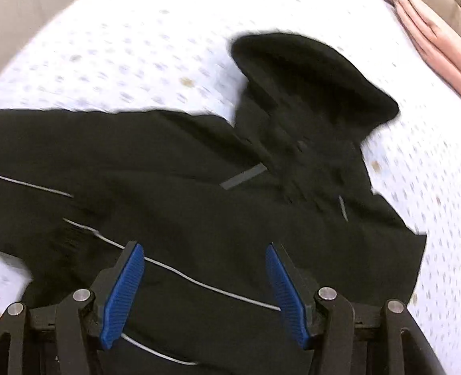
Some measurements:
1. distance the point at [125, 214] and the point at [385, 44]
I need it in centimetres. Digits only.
84.3
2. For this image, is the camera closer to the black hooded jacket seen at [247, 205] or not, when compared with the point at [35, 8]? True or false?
True.
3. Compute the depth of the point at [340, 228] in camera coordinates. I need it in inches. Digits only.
11.8
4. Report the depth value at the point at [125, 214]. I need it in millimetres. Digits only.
249
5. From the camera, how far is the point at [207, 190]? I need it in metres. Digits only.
0.279
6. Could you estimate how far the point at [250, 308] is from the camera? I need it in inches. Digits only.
9.8
